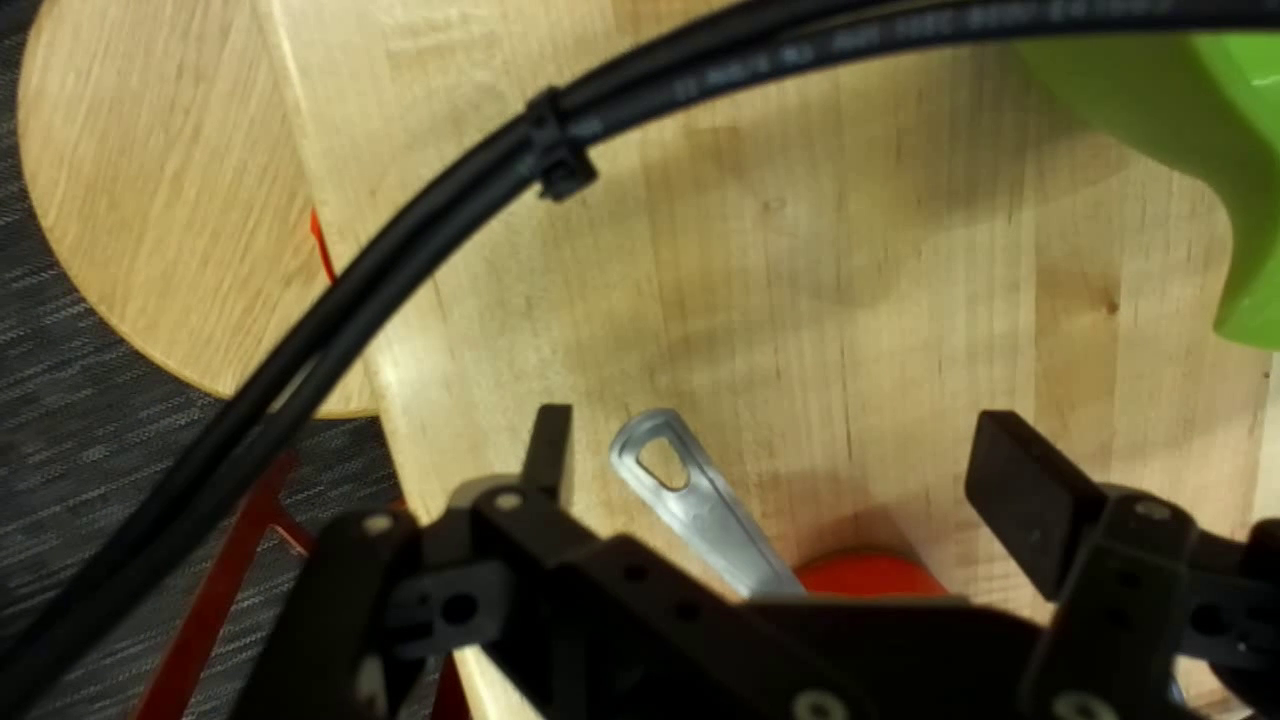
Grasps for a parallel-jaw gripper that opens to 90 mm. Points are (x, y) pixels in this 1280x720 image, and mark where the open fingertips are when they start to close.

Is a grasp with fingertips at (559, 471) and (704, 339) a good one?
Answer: Yes

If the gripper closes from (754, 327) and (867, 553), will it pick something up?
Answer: No

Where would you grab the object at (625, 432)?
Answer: [[630, 517], [752, 435]]

